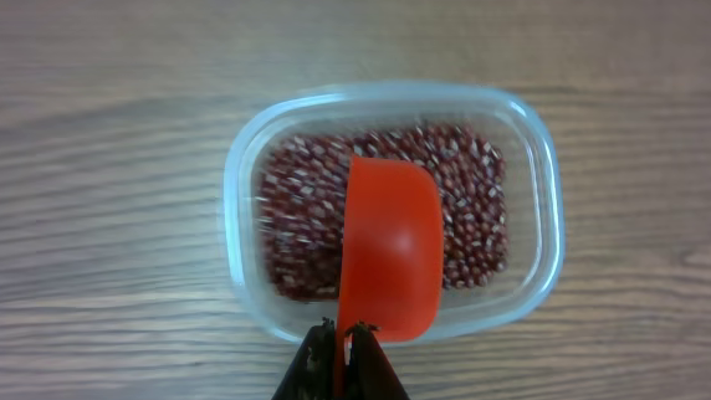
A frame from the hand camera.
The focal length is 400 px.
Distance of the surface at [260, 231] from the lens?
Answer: 21.2 cm
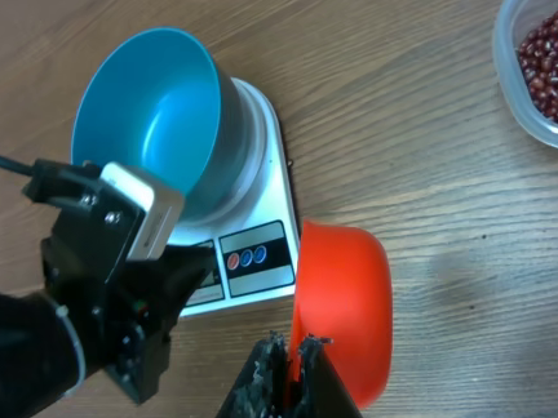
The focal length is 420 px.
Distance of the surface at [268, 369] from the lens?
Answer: 7.5 cm
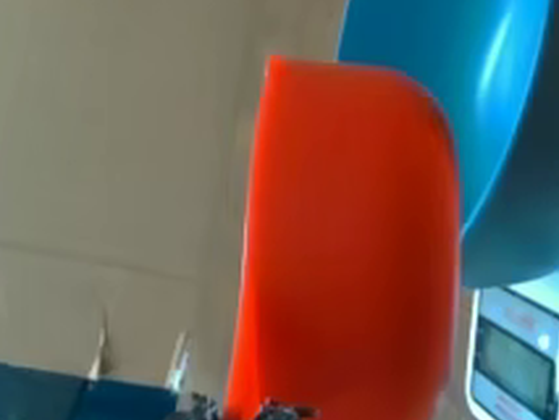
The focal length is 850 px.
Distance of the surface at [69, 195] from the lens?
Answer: 107.8 cm
